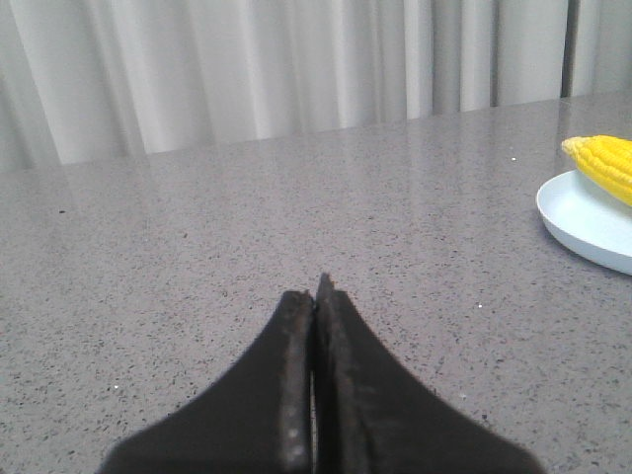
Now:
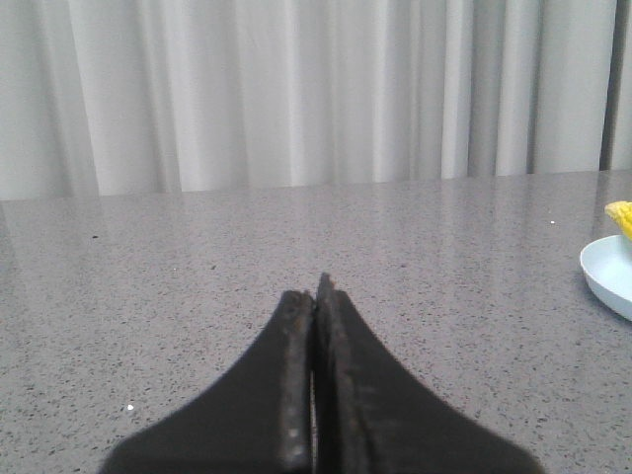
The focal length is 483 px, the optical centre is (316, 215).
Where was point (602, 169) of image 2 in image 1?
[563, 96]
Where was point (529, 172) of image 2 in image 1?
[493, 105]
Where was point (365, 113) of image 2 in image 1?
[326, 57]
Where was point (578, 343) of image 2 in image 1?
[533, 282]
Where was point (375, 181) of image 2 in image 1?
[341, 127]
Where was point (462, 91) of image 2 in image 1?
[422, 27]
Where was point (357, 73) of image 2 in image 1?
[314, 15]
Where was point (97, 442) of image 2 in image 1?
[88, 424]
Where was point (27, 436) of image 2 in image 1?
[19, 425]
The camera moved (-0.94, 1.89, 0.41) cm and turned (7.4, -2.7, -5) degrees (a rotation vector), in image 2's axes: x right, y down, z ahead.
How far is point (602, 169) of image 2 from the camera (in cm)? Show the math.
Same point in image 1: (563, 96)
Lens distortion: small
Corrected for the turn = (563, 96) rotated by (-7.4, 2.7, 5) degrees = (594, 181)
Parallax in y = 181 - 169 = 12 px
Pixels from centre = 181 - 215 = -34 px
Depth = (focal length × move down - pixels from centre × move ahead) / parallax = (483 × 1.89 - (-34) × 0.41) / 12 = (912.87 - (-13.94)) / 12 = 926.81 / 12 = 77.2 cm
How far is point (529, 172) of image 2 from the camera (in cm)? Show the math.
Same point in image 1: (493, 105)
Lens distortion: small
Corrected for the turn = (493, 105) rotated by (-7.4, 2.7, 5) degrees = (522, 184)
Parallax in y = 184 - 172 = 12 px
Pixels from centre = 184 - 215 = -31 px
Depth = (focal length × move down - pixels from centre × move ahead) / parallax = (483 × 1.89 - (-31) × 0.41) / 12 = (912.87 - (-12.71)) / 12 = 925.58 / 12 = 77.1 cm
